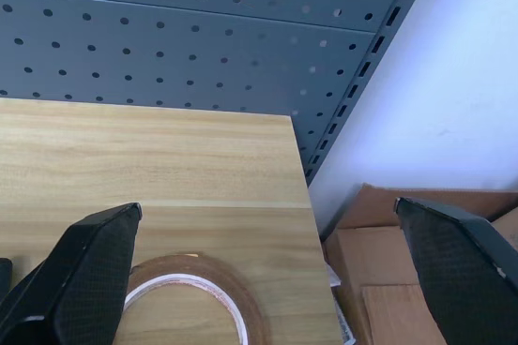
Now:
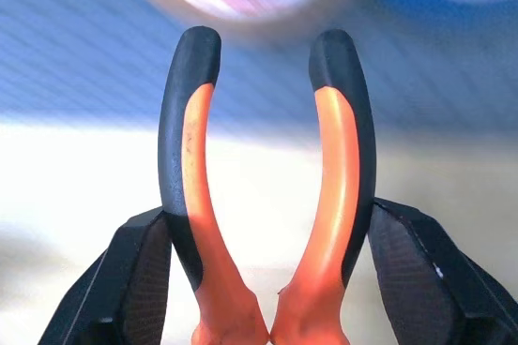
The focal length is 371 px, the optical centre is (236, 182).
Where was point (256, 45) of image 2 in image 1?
out of view
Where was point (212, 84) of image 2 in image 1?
moved
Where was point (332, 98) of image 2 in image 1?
moved
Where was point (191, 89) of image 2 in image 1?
moved
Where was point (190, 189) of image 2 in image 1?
moved
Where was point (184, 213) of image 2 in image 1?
moved
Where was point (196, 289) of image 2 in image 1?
moved
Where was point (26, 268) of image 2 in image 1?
out of view
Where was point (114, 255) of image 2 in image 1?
on the gripper
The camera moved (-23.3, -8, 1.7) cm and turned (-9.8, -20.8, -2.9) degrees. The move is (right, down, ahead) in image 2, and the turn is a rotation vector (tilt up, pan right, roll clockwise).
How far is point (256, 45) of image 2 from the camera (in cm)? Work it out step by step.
Same point in image 1: out of view, so can't triangulate
Estimated depth ≈ 23.5 cm
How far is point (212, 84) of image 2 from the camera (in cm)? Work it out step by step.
Same point in image 1: it moved, so can't triangulate
Estimated depth ≈ 9.5 cm
